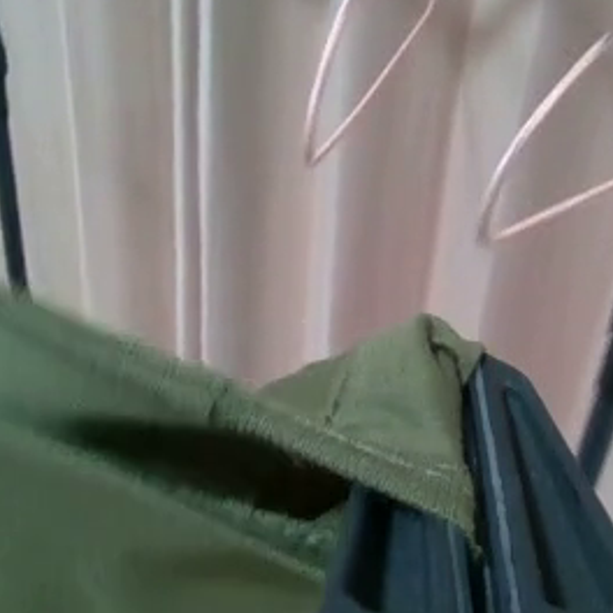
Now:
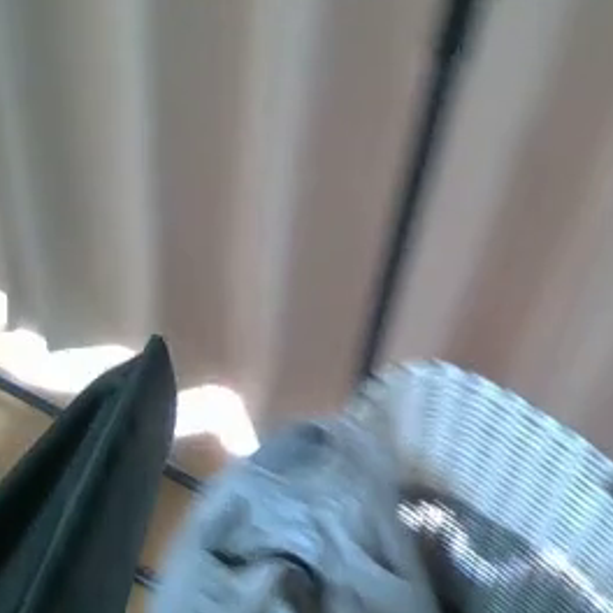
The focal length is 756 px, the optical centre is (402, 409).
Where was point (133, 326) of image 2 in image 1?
hidden
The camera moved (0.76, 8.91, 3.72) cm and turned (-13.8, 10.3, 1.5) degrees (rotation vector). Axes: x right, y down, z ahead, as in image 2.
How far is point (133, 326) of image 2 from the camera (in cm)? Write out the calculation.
In image 1: hidden, so can't triangulate
Depth by eye ≈ 108.3 cm
